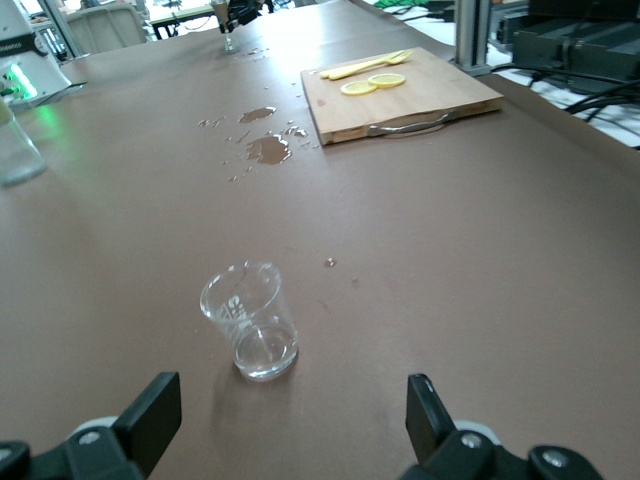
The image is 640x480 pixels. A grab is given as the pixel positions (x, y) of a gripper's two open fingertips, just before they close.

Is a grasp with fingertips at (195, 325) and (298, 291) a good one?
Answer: Yes

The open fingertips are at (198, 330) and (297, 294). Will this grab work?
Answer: Yes

